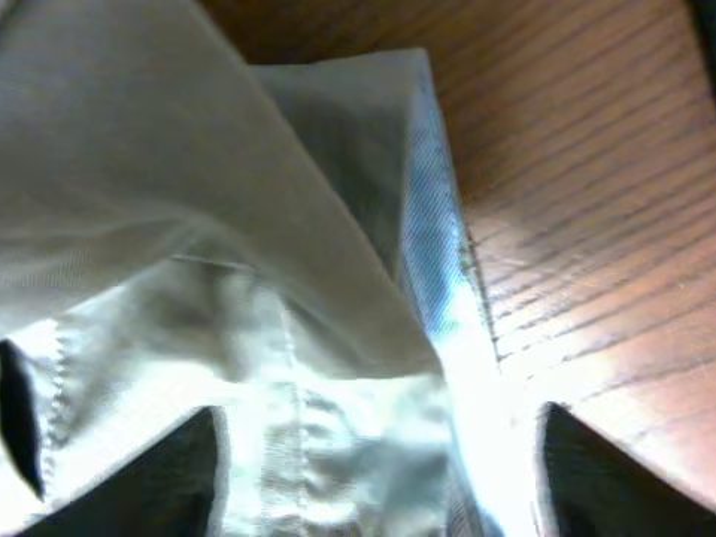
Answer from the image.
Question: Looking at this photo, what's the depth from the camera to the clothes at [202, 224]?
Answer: It's roughly 5.1in from the lens.

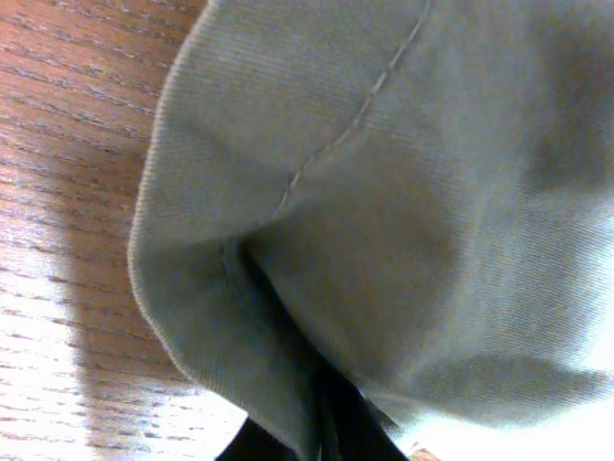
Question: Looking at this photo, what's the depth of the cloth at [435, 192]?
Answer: It's roughly 3.8in from the lens.

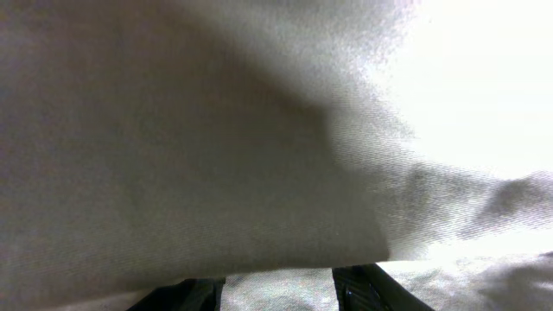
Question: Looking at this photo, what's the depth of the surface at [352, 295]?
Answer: It's roughly 2.9in from the lens.

